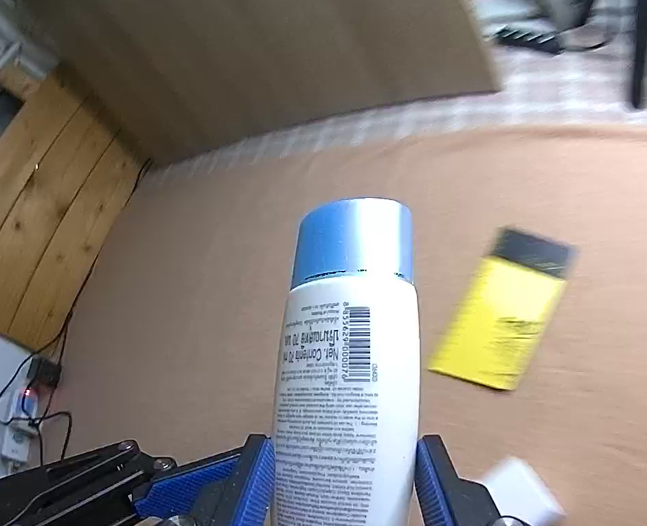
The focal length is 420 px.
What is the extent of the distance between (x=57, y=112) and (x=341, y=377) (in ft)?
2.262

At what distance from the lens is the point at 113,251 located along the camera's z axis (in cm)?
59.0

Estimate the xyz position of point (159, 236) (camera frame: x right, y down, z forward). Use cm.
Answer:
(-20.4, -3.8, 50.4)

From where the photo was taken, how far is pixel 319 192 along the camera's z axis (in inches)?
13.80

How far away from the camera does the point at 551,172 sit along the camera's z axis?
0.233m

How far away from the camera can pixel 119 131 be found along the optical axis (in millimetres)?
637

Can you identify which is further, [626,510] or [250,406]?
[250,406]

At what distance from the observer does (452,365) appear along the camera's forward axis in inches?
8.21

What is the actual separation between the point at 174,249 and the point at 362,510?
1.337 feet

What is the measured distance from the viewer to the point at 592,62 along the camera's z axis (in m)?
0.264

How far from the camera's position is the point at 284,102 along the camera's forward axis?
16.77 inches

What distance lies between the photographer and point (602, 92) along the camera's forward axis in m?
0.245

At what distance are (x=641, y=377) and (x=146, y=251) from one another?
0.516 meters

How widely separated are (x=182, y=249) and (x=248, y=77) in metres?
0.196

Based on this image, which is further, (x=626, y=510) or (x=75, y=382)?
(x=75, y=382)

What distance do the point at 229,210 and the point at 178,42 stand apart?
0.208 m

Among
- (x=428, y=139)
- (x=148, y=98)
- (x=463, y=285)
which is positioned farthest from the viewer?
(x=148, y=98)

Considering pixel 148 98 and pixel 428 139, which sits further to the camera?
pixel 148 98

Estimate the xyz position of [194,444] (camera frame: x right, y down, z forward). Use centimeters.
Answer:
(-9.9, 13.2, 28.6)

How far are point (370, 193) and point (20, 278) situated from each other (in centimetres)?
56.2

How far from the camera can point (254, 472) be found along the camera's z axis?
95 mm

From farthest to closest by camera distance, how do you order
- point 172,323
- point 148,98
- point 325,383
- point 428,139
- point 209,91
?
point 148,98 → point 209,91 → point 172,323 → point 428,139 → point 325,383

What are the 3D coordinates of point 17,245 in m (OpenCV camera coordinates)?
(-0.475, -0.050, 0.539)
